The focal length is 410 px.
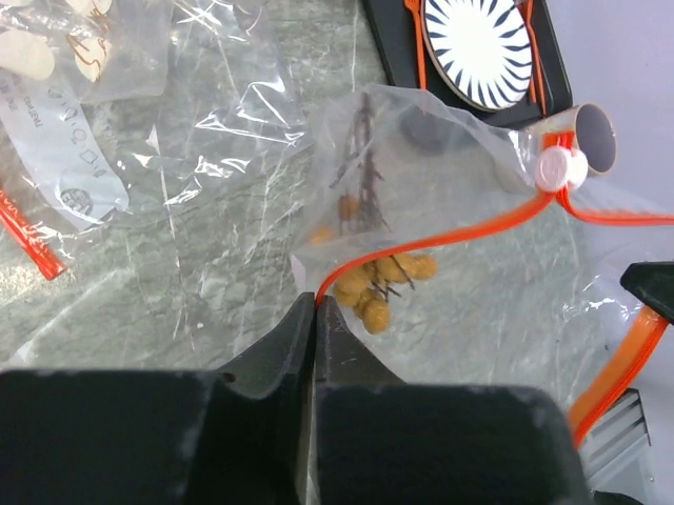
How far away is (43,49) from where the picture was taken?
0.831 feet

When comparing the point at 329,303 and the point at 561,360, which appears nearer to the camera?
the point at 329,303

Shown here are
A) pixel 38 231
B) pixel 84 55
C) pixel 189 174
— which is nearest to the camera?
pixel 84 55

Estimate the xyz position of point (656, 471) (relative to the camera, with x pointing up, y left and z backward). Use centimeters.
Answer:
(-35.2, -52.0, -66.3)

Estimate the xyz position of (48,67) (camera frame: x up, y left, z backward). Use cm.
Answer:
(11.9, 18.2, -25.9)

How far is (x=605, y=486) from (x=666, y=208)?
41.6 centimetres

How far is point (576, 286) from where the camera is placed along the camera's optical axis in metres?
0.616

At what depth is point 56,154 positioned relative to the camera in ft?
1.017

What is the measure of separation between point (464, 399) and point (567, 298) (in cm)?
66.0

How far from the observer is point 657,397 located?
0.645m

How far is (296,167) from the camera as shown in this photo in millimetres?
410

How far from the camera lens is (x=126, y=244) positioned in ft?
1.080

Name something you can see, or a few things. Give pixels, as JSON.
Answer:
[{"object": "zipper", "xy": [442, 240]}]

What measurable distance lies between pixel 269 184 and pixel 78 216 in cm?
16.0

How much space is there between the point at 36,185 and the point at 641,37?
0.758 metres

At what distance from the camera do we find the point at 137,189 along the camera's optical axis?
337mm

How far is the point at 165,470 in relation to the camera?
29 mm

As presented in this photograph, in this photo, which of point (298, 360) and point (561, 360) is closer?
point (298, 360)
